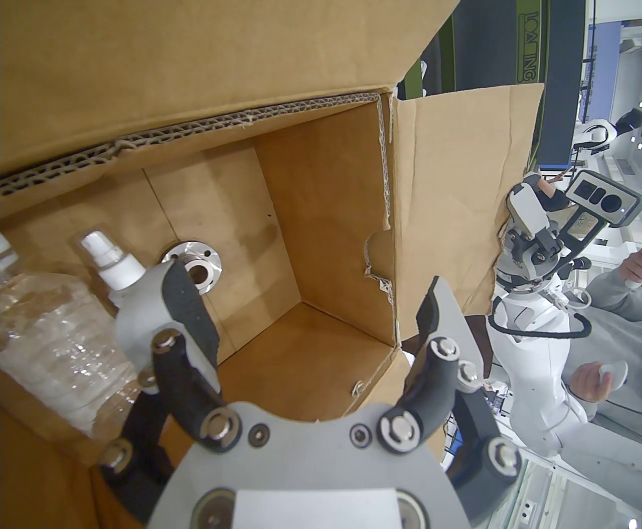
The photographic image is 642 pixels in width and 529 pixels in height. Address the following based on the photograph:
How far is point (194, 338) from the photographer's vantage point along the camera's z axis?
8.6 centimetres

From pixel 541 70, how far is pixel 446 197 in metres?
0.76

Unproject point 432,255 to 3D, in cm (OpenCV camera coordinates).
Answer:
(10.2, -1.0, 20.2)

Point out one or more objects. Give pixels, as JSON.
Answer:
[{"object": "spray bottle", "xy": [117, 268]}, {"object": "box", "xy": [325, 200]}]

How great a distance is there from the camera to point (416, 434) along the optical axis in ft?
0.18

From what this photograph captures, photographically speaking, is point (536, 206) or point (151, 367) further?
point (536, 206)

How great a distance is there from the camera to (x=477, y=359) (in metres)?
0.08

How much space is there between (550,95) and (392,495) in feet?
4.57

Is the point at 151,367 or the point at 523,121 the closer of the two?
the point at 151,367

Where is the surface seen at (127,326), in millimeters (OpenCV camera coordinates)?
(-63, 21, 79)

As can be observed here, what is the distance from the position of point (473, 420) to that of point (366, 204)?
13.6 centimetres

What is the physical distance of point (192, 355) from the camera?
0.254ft

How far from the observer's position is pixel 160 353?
0.07m

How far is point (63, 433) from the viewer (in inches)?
5.62

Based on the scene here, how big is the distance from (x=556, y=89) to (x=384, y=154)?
1.26 m

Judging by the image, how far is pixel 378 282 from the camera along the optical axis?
0.639ft

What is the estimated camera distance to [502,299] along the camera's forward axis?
1.077 feet

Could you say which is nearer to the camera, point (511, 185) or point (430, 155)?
point (430, 155)
